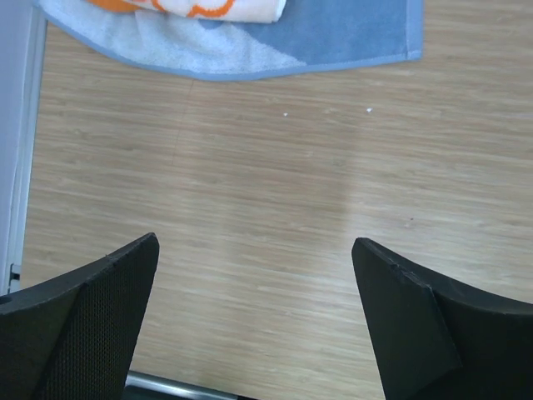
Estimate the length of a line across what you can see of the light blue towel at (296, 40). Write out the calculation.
Actual size ~ 35.4 cm
Endpoints: (80, 40), (421, 40)
Apparent size = 421 - 80 = 341 px
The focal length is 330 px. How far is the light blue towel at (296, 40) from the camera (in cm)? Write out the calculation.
Distance from the camera = focal length * actual size / apparent size = 330 * 35.4 / 341 = 34.3 cm
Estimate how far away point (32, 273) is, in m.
0.37
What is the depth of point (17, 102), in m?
0.40
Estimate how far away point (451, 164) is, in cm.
30.9
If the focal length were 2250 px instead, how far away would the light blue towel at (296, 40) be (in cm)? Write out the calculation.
Distance from the camera = focal length * actual size / apparent size = 2250 * 35.4 / 341 = 233.6 cm
